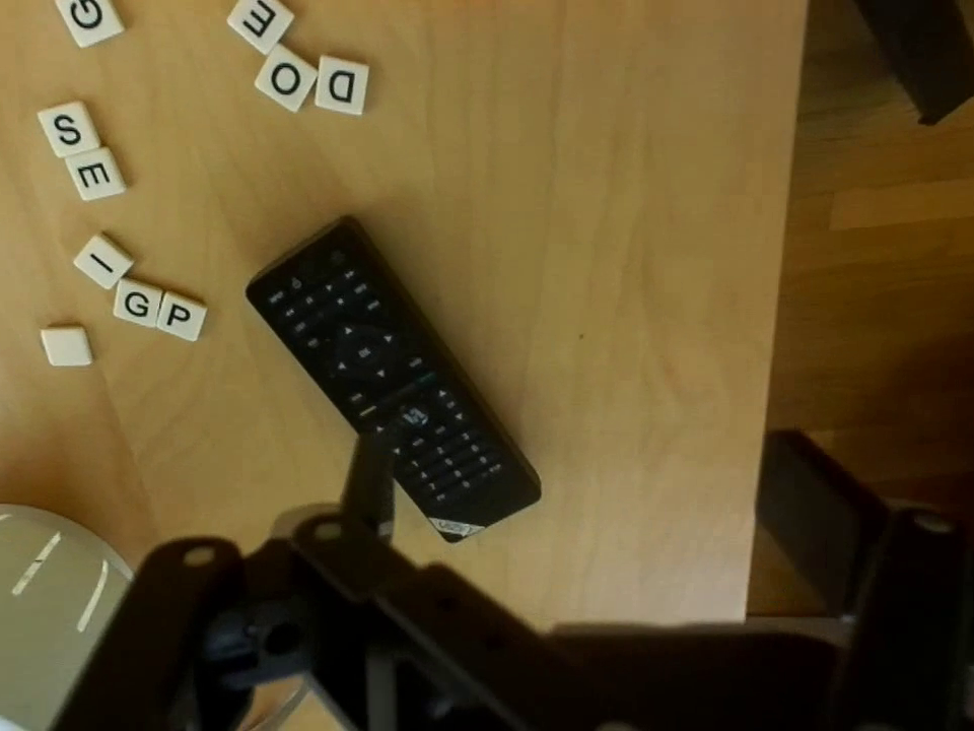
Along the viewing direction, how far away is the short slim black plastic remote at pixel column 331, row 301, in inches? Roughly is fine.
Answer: 12 in
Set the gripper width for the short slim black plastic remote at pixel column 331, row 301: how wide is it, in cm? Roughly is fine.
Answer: 6 cm
